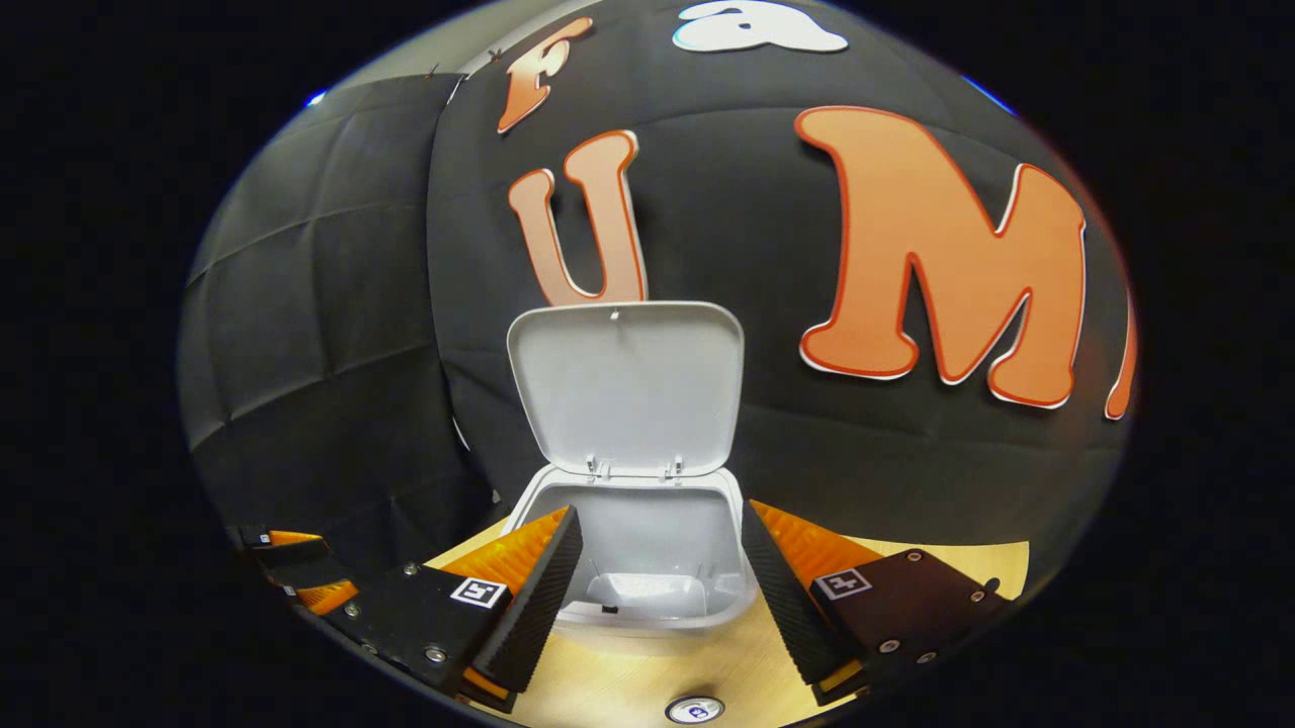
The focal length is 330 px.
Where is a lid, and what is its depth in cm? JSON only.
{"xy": [627, 367], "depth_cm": 25.3}
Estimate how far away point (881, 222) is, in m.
0.199
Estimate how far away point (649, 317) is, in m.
0.230
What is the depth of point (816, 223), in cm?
23.8
